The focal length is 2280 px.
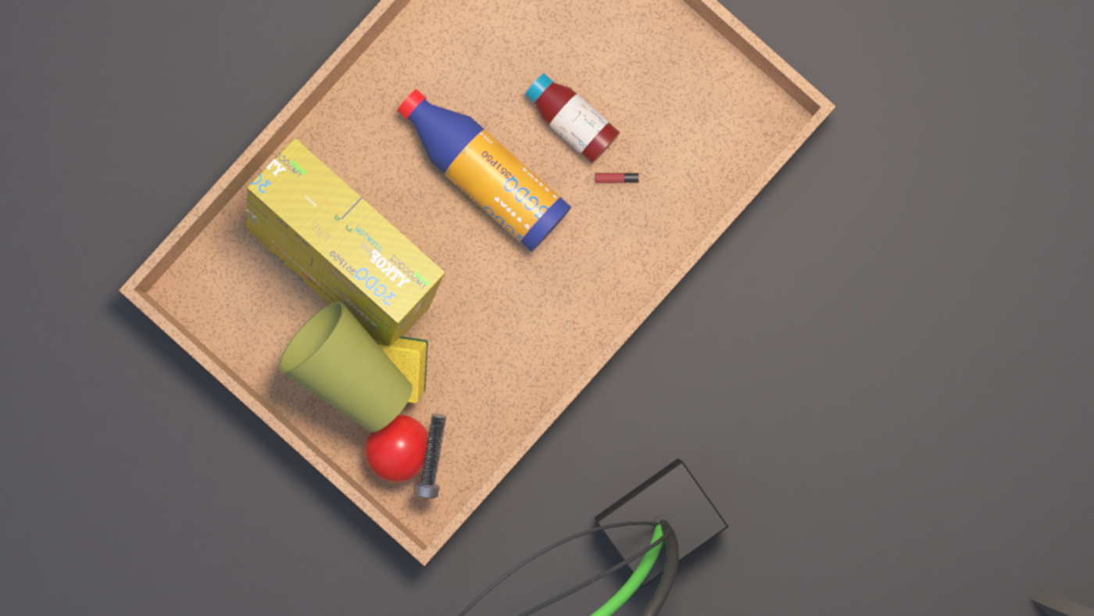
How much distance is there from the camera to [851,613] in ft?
7.50

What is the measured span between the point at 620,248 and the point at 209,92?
1.457ft

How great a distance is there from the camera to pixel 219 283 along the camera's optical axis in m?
2.30

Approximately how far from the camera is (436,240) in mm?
2299

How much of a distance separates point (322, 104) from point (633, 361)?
40.7cm

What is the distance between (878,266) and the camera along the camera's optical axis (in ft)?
7.54

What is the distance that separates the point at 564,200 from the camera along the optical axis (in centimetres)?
230.0

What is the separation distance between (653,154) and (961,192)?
313 mm

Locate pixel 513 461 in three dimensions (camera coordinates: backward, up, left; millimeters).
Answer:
(-2218, -149, 32)

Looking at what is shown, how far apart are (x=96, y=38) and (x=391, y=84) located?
0.30 meters

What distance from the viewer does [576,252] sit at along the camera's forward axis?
2298 millimetres

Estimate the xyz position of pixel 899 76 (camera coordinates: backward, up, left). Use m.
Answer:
(-2.307, 0.234, -0.355)

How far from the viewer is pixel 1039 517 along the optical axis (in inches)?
90.14

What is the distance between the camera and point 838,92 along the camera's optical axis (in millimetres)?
2306
